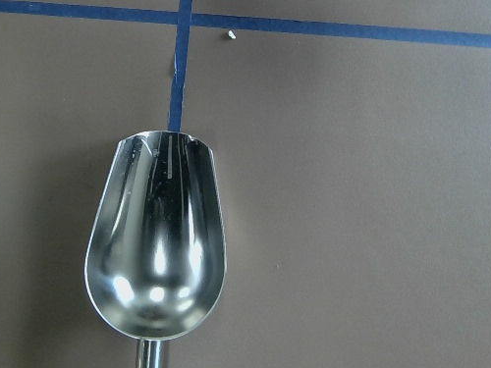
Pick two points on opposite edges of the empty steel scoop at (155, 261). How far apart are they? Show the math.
Actual size ≈ 9.9 cm
Edge pixels: (84, 261), (226, 261)
Size in pixels = 226 - 84 = 142 px
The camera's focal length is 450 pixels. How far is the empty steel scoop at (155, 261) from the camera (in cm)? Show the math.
Depth = focal length · actual size / size in pixels = 450 · 9.9 / 142 = 31.4 cm
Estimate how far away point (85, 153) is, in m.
0.36
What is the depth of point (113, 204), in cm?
32.8
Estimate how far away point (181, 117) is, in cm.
35.5
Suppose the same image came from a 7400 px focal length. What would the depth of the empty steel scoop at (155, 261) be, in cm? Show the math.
Depth = focal length · actual size / size in pixels = 7400 · 9.9 / 142 = 515.9 cm
